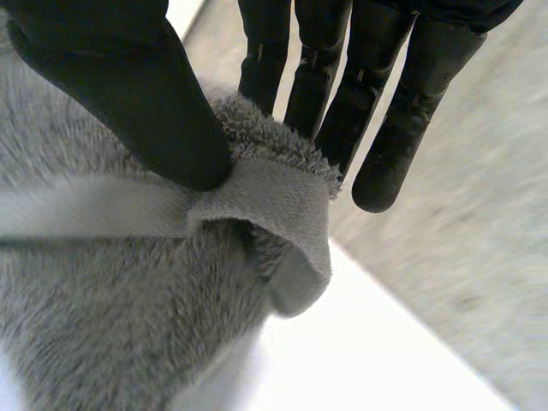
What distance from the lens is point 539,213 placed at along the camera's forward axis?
45.0cm

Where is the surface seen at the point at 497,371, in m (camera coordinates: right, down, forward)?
(0.314, 0.234, 0.463)

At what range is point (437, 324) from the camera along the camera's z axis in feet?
1.65

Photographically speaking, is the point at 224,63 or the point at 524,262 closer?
the point at 524,262

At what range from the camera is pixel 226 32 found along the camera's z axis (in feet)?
2.43

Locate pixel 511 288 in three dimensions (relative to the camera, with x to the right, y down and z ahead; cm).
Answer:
(33.2, 11.9, 46.1)

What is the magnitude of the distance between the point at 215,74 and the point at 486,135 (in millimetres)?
544

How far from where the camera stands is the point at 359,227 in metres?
0.57

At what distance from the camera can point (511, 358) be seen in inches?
17.95

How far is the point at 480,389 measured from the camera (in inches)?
17.92

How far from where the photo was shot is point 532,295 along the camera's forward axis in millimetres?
449

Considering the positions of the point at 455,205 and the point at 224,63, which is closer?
the point at 455,205

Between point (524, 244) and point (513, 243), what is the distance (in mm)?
12

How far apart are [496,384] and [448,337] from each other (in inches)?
3.09

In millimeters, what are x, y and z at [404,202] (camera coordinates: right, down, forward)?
(213, 0, 537)

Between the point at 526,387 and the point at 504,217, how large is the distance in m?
0.23

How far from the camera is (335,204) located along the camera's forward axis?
597 mm

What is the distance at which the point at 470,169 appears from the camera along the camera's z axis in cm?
49.4

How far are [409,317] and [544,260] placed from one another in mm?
193

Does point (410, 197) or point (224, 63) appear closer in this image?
point (410, 197)

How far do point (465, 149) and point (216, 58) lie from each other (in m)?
0.54
